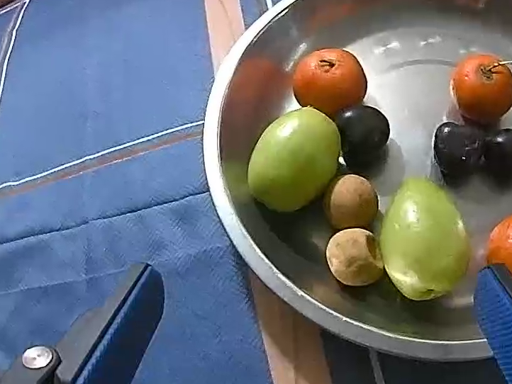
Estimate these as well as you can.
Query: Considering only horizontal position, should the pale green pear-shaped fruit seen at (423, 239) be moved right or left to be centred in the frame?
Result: left
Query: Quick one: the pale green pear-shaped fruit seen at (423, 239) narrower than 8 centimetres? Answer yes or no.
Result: yes
